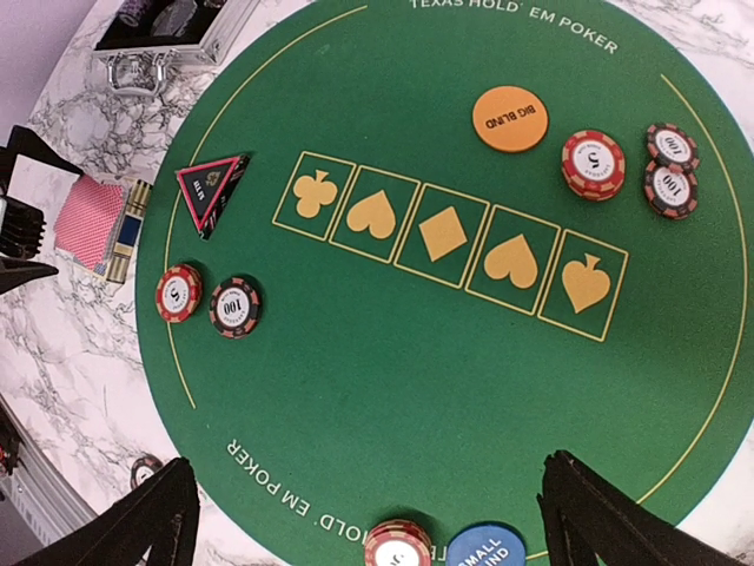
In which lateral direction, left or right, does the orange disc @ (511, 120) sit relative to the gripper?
right

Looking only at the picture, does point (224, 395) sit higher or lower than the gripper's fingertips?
higher

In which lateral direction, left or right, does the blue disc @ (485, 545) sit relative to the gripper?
right

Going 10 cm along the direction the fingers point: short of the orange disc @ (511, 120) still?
yes

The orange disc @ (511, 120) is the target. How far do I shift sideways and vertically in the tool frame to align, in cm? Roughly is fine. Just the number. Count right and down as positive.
(9, -8)

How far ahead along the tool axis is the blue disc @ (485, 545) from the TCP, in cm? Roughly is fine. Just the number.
5

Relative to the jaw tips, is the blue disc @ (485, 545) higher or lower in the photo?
lower

